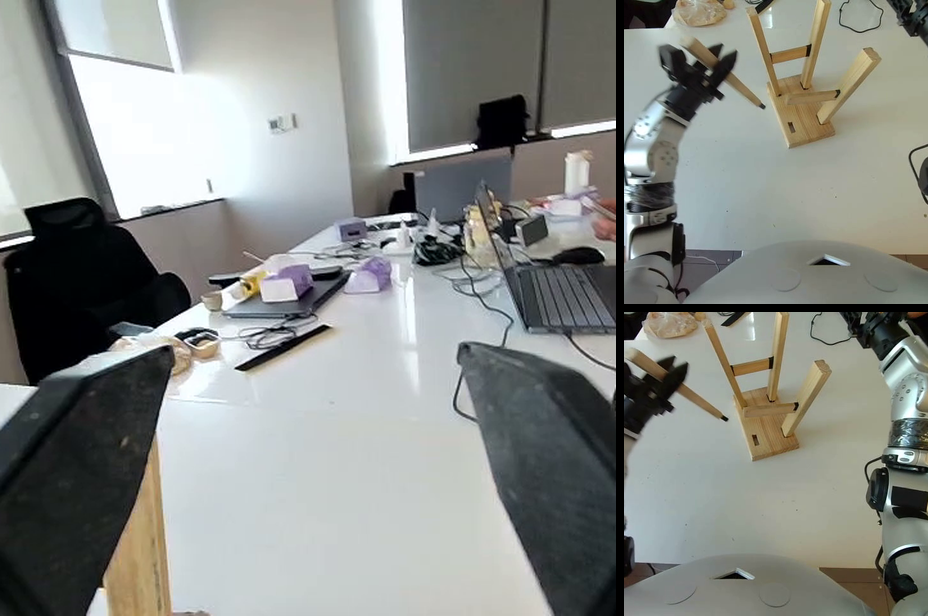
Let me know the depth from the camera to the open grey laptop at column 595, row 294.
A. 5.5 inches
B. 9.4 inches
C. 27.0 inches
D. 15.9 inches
C
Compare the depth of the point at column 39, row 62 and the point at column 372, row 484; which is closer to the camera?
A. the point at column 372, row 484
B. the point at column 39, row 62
A
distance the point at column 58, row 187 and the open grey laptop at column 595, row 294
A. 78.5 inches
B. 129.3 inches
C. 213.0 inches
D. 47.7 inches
A
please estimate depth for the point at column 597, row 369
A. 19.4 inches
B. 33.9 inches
A
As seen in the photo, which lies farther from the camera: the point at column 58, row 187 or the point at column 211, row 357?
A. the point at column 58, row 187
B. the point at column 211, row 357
A
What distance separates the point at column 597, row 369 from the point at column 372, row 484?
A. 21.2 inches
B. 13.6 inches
B
